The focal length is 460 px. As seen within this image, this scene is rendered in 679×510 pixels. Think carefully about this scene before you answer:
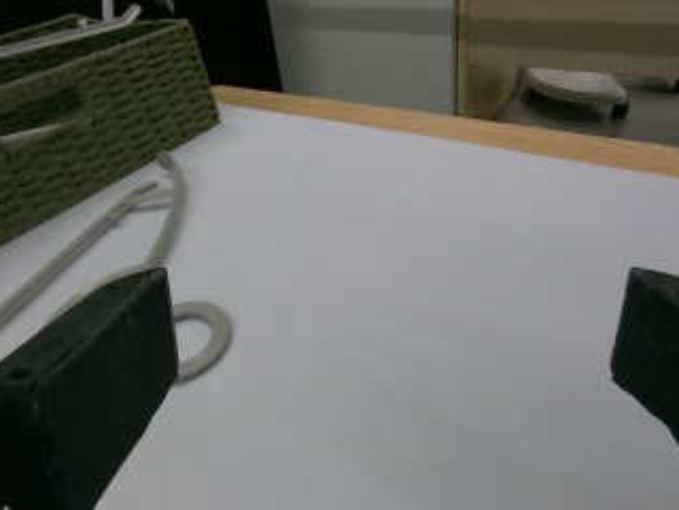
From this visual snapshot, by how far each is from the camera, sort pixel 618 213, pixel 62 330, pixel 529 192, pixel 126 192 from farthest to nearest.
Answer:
1. pixel 126 192
2. pixel 529 192
3. pixel 618 213
4. pixel 62 330

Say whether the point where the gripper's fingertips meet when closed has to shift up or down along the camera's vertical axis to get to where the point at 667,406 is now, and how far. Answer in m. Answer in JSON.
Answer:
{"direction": "down", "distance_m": 0.020}

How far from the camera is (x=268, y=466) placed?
22.5 centimetres

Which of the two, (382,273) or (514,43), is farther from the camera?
(514,43)

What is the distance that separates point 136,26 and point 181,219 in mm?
305

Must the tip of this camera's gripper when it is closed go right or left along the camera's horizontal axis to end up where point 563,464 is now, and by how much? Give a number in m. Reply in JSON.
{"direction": "right", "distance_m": 0.089}

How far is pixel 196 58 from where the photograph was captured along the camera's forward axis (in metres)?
0.53

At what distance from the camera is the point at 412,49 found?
1.48m

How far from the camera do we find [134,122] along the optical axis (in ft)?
1.61

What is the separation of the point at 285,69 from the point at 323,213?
4.986 ft

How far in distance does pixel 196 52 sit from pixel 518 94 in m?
1.76

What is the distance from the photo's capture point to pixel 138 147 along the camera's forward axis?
502mm

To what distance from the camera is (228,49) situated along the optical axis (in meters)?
1.51

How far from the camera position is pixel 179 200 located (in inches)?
16.86

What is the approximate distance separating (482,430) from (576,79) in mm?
1853

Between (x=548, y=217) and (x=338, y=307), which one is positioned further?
(x=548, y=217)

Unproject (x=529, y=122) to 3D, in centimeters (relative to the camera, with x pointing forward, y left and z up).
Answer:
(174.8, -73.0, 51.0)

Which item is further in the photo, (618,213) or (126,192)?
(126,192)

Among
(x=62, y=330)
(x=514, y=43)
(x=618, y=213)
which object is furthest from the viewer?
(x=514, y=43)

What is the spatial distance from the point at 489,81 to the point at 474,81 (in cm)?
15.2

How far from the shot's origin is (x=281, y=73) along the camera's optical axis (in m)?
1.76

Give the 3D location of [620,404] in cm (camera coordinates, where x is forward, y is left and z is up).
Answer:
(22.1, -13.8, -7.3)

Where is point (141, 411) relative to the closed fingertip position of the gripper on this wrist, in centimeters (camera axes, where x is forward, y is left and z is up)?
(-3.3, 4.6, -2.0)

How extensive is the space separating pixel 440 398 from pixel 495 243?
13.4 centimetres

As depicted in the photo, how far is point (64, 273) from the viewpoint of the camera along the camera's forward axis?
0.38m

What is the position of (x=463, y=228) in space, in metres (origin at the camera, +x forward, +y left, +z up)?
(0.346, -0.094, 0.020)

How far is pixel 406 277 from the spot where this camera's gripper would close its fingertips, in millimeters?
205
